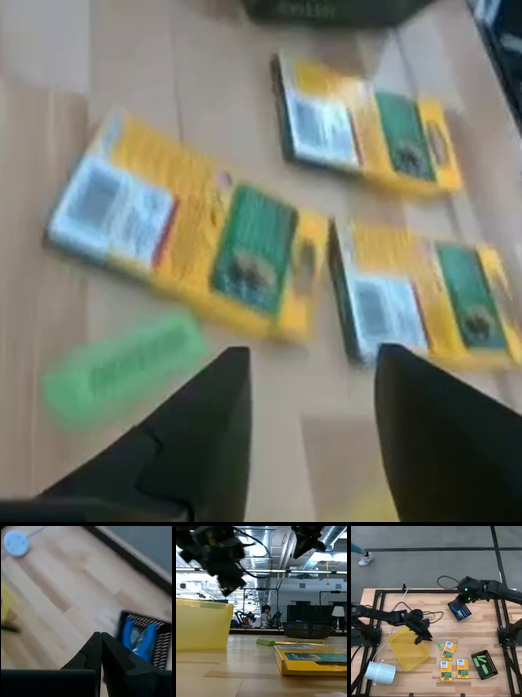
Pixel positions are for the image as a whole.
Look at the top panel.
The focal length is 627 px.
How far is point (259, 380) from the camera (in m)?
0.256
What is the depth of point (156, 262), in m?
0.248
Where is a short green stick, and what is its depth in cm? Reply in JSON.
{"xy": [124, 370], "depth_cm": 23.0}
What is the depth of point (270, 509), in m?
0.232
